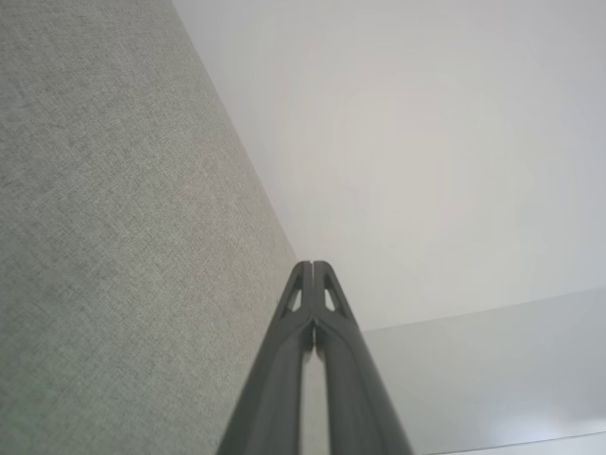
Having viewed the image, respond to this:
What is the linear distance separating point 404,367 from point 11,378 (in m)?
0.93

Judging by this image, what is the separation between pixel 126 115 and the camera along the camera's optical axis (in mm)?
211

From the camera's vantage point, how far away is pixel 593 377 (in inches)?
30.59

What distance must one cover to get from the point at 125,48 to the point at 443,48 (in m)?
0.45

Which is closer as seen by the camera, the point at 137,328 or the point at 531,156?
the point at 137,328

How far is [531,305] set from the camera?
696 millimetres

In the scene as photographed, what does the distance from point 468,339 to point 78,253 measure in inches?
34.49

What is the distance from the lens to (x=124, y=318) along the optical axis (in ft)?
0.57

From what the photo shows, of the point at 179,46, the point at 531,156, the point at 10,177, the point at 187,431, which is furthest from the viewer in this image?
the point at 531,156

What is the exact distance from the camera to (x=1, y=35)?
145mm

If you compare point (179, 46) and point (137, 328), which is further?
point (179, 46)

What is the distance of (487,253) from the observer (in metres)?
0.65

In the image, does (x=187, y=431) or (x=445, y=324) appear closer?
(x=187, y=431)

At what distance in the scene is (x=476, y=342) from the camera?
792mm

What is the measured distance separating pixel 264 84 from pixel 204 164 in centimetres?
32.5

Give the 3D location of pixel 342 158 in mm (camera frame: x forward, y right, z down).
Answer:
(601, 77, -133)

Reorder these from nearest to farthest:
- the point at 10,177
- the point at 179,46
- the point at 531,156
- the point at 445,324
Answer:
the point at 10,177, the point at 179,46, the point at 531,156, the point at 445,324

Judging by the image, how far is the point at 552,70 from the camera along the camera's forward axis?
0.45m

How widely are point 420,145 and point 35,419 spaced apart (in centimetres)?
58.8

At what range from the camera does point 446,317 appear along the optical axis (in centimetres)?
76.7

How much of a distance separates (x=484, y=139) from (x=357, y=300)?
468 mm

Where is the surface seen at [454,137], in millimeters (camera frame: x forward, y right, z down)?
(539, 272, -161)

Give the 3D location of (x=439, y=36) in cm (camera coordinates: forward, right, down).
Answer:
(45.8, 21.1, -29.4)
